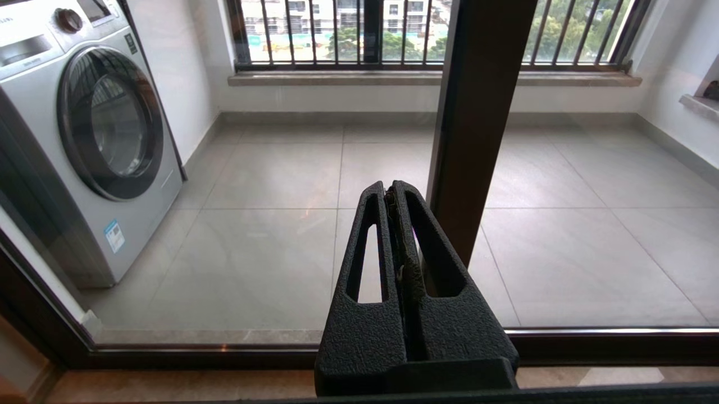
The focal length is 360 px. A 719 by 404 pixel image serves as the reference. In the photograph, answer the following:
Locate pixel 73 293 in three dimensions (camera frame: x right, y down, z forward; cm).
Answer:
(-80.2, 26.6, 101.0)

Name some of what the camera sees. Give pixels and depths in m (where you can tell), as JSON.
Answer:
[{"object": "door glass", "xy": [253, 224]}, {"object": "dark stile", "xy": [477, 112], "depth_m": 0.540}]

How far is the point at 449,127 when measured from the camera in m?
0.563

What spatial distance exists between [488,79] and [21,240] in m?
1.104

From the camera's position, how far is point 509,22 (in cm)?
45.4

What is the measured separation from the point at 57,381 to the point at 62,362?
5.0 centimetres

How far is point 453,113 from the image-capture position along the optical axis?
1.784 feet

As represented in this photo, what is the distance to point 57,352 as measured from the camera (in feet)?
3.232

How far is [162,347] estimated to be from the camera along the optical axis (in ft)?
3.464

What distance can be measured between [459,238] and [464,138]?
9.31 inches

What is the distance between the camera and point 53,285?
960 millimetres

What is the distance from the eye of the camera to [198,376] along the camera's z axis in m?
1.017

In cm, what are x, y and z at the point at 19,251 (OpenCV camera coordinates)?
(-80.7, 12.7, 85.8)

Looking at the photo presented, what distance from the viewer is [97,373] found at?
1029 mm

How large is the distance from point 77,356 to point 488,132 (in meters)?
1.231

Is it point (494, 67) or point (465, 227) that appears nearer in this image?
point (494, 67)
